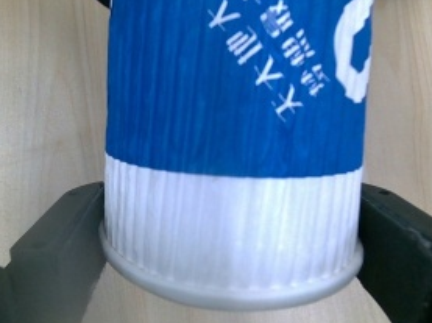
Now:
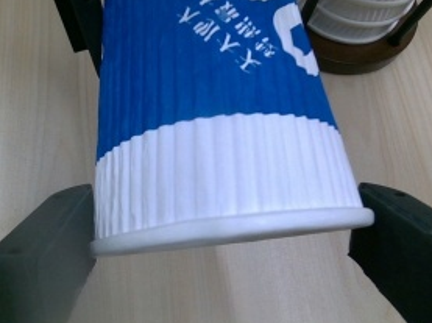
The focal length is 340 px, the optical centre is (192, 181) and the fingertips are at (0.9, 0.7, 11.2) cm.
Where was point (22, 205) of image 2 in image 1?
[20, 139]
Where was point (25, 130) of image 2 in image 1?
[18, 57]
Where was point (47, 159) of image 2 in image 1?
[44, 91]
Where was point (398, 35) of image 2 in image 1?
out of view
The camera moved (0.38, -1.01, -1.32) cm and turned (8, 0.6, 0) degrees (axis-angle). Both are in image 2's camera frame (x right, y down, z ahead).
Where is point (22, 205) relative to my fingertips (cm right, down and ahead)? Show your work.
Same point in image 1: (20, 139)
Lens distortion: small
Corrected for the turn = (20, 139) rotated by (-8, -0.6, 0) degrees = (17, 187)
Shift in y = 187 − 205 = -18 px
Pixels from centre = 187 − 181 = 6 px
Depth = (focal length × move down − pixels from centre × move ahead) / shift = (340 × (-1.01) − 6 × (-1.32)) / (-18) = (-343.4 − (-7.92)) / (-18) = -335.48 / (-18) = 18.6 cm
Right of the camera = (x − centre x) × depth / focal length = (22 − 192) × 18.6 / 340 = -9.3 cm
Down from the camera = (y − centre y) × depth / focal length = (205 − 181) × 18.6 / 340 = 1.3 cm
From the fingertips = (right, down, depth) − fingertips = (-9.3, 1.3, 18.6) − (0.9, 0.7, 11.2) = (-10.2, 0.6, 7.4) cm
Between the fingers? no
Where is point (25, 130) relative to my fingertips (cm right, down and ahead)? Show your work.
Same point in image 1: (18, 57)
Lens distortion: small
Corrected for the turn = (18, 57) rotated by (-8, -0.6, 0) degrees = (20, 108)
Shift in y = 108 − 130 = -22 px
Pixels from centre = 108 − 181 = -73 px
Depth = (focal length × move down − pixels from centre × move ahead) / shift = (340 × (-1.01) − (-73) × (-1.32)) / (-22) = (-343.4 − 96.36) / (-22) = -439.76 / (-22) = 20.0 cm
Right of the camera = (x − centre x) × depth / focal length = (25 − 192) × 20.0 / 340 = -9.8 cm
Down from the camera = (y − centre y) × depth / focal length = (130 − 181) × 20.0 / 340 = -3.0 cm
From the fingertips = (right, down, depth) − fingertips = (-9.8, -3.0, 20.0) − (0.9, 0.7, 11.2) = (-10.7, -3.7, 8.8) cm
Between the fingers? no
